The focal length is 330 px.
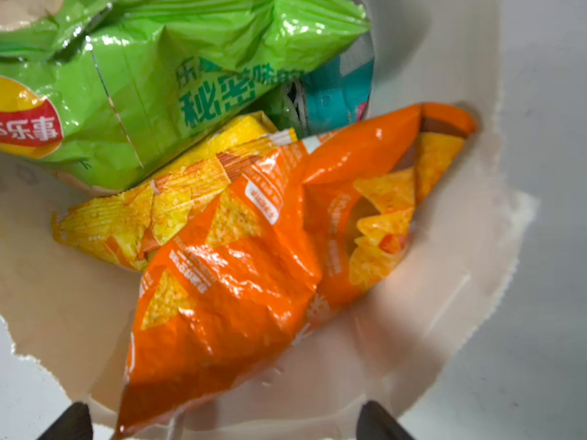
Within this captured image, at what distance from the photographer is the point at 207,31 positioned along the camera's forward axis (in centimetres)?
10.2

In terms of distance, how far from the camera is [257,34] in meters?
0.11

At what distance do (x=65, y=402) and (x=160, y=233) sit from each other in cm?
27.2

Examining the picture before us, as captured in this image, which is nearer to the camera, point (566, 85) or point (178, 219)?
point (178, 219)

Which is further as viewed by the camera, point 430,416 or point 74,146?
point 430,416

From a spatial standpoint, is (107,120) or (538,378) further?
(538,378)

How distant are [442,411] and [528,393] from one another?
42 millimetres

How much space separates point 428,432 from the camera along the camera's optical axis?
0.665 feet

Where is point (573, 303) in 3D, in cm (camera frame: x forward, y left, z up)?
(21.5, -14.8, -4.4)

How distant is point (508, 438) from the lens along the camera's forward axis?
0.638 ft

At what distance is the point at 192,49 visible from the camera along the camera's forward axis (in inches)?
4.17

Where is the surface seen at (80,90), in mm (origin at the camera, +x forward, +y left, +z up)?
(95, 69, 39)

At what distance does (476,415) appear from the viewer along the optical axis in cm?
20.1

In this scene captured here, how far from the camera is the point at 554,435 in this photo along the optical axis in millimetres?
191

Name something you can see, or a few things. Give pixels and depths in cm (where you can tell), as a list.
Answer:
- orange packet (239, 287)
- yellow packet (143, 215): 12.7 cm
- teal packet (336, 94)

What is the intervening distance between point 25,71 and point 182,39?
0.164 feet

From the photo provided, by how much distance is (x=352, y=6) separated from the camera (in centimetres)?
11.5

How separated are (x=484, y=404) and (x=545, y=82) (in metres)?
0.21
